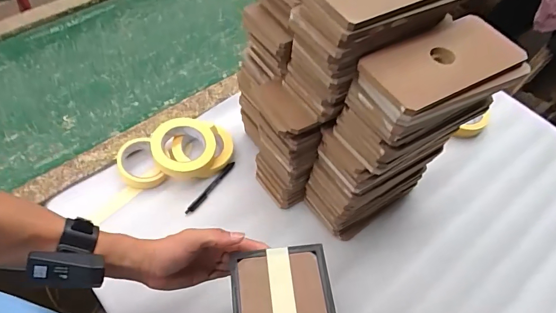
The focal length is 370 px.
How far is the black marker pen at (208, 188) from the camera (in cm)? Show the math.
Edge pixels: (234, 162), (186, 214)
Physical span across the view ≈ 12.8 cm
Span in pixels = √((234 - 186)² + (214 - 162)²) = 71 px
Depth = focal length · physical span / span in pixels = 370 · 12.8 / 71 = 66.7 cm
